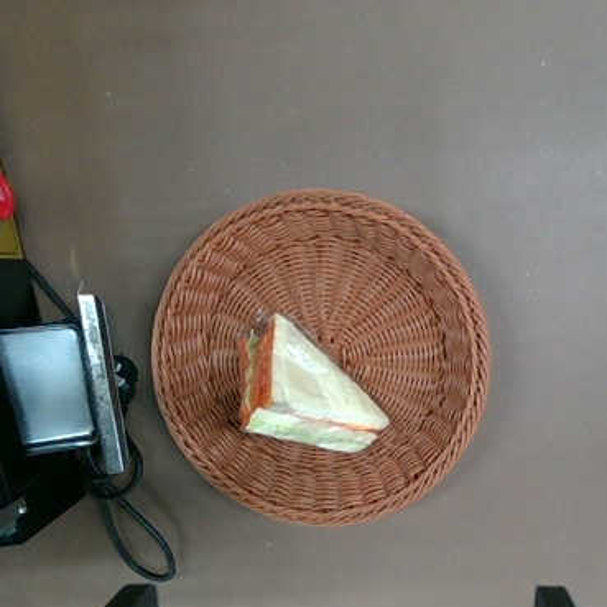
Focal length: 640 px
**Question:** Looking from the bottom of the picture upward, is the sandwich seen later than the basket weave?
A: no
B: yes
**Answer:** A: no

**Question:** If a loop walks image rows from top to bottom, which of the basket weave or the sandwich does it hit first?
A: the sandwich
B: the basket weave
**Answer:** B: the basket weave

